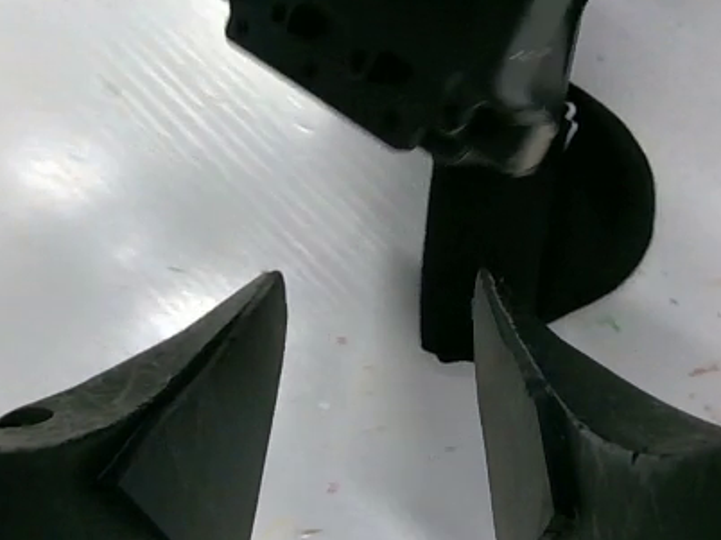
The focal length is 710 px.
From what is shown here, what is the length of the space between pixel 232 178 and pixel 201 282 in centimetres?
3.3

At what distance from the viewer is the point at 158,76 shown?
224 mm

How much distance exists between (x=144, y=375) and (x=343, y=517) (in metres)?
0.14

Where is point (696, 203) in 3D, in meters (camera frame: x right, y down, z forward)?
(0.101, -0.020, 0.205)

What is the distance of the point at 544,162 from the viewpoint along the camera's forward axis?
0.20 meters

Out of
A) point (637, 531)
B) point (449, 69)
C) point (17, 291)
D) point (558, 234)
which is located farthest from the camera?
point (17, 291)

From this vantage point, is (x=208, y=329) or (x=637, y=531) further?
(x=208, y=329)

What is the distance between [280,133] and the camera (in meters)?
0.22

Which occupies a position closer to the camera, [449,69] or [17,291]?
[449,69]

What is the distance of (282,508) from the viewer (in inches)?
8.52

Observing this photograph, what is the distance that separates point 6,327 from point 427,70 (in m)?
0.18

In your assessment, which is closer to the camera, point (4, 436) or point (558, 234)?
point (4, 436)

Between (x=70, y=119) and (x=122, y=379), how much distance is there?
159 mm

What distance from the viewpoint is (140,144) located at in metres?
0.22

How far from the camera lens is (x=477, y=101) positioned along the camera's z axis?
0.337 feet

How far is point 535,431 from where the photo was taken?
7.9 cm

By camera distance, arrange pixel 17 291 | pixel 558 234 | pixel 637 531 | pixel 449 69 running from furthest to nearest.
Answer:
pixel 17 291 → pixel 558 234 → pixel 449 69 → pixel 637 531

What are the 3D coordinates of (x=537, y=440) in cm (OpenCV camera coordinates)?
(1.9, 1.8, 7.7)

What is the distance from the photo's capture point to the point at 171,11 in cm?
22.4

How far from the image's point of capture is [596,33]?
209 millimetres

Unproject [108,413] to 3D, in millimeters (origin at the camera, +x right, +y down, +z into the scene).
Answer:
(-28, 16, 81)

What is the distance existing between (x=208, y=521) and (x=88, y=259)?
147 mm
